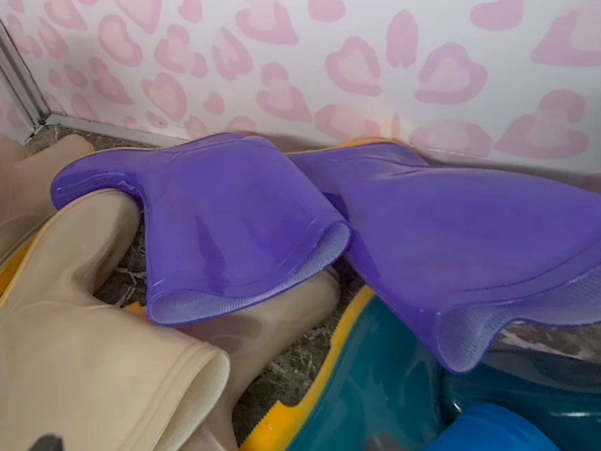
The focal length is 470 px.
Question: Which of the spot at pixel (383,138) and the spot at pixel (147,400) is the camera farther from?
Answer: The spot at pixel (383,138).

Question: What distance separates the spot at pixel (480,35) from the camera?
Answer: Approximately 16.9 inches.

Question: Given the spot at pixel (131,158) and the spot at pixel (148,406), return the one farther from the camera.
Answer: The spot at pixel (131,158).

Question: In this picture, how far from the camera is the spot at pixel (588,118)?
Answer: Approximately 18.0 inches.

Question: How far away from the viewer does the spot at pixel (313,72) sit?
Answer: Approximately 20.1 inches.

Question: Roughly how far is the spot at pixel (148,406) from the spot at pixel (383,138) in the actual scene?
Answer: Approximately 14.4 inches.

